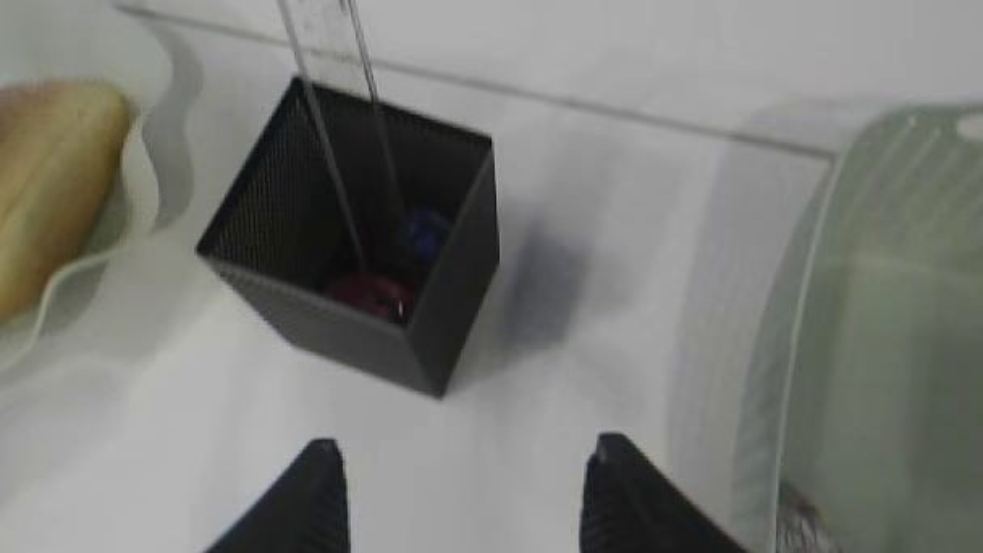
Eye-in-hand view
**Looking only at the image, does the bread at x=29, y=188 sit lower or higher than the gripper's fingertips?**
Higher.

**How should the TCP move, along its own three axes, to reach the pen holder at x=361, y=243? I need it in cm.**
3.9 cm left / 4.9 cm down / 22.1 cm forward.

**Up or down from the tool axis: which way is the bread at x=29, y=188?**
Down.

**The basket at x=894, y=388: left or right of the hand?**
Right.

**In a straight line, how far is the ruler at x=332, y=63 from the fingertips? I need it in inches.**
Around 6.8 in.

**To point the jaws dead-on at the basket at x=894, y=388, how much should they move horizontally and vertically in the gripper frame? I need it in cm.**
17.9 cm right / 9.6 cm down.

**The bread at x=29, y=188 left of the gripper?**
Yes.

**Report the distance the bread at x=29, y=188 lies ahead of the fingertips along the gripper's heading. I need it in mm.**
Around 211 mm.

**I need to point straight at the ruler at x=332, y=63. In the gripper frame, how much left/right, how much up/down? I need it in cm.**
3.8 cm left / 3.4 cm up.

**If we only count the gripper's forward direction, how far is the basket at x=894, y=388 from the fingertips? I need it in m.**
Around 0.174 m.

